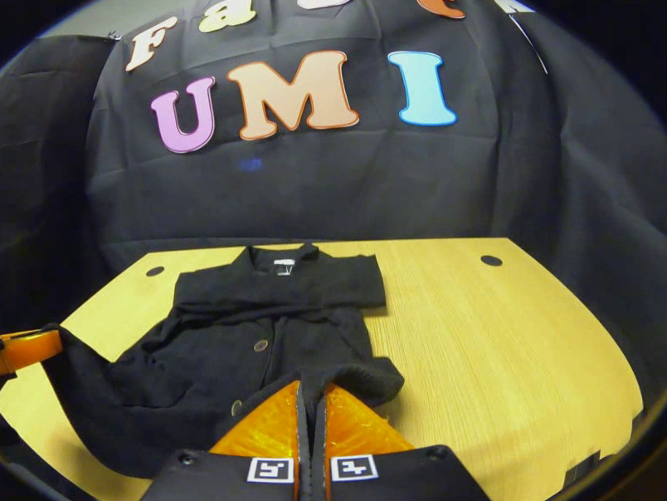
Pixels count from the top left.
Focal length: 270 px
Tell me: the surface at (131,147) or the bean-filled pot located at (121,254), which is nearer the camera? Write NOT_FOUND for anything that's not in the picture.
NOT_FOUND
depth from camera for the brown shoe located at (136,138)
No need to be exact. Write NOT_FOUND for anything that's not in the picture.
NOT_FOUND
Locate the garment and estimate the distance from the camera (centimeters). Write NOT_FOUND for anything that's not in the picture.
(241,347), 32 cm
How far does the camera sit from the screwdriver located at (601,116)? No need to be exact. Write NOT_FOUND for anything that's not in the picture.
NOT_FOUND
For this image, determine the depth of the surface at (378,179). No need to be exact.
Approx. 75 cm
For this image, determine the depth of the surface at (266,147). No need to be exact.
Approx. 74 cm
Tell me how far it is between the surface at (109,192) and the table located at (507,355). No need to be exact. Write NOT_FOUND for anything that's not in the picture.
Approx. 134 cm
